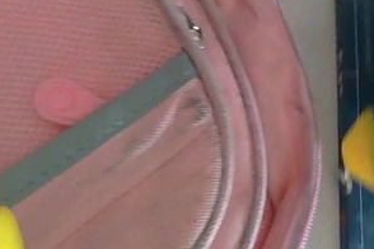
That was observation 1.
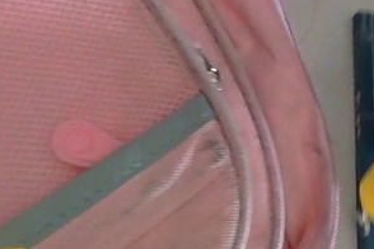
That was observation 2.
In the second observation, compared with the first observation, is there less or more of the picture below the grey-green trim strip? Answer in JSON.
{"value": "less"}

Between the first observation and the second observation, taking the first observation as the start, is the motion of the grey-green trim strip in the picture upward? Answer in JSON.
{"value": "no"}

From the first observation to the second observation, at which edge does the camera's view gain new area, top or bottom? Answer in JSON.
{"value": "top"}

